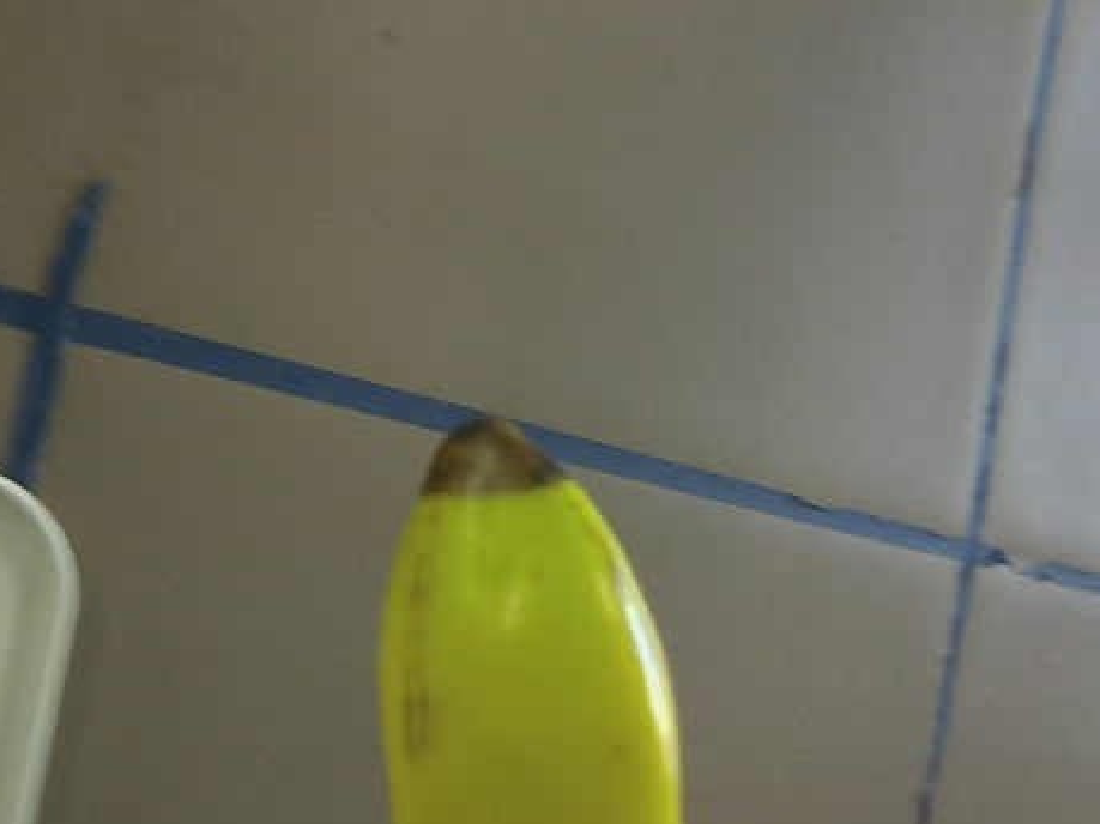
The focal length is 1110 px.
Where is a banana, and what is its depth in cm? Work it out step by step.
Location: (526, 688)
Edge pixels: (382, 680), (664, 663)
Size in the image = sqrt((664 - 382)^2 + (680 - 663)^2) = 283 px
Physical size ≈ 3.2 cm
Distance from the camera = focal length * physical size / size in the image = 1110 * 3.2 / 283 = 12.6 cm
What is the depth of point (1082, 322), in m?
0.53
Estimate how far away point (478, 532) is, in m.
0.12
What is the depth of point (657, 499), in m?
0.41
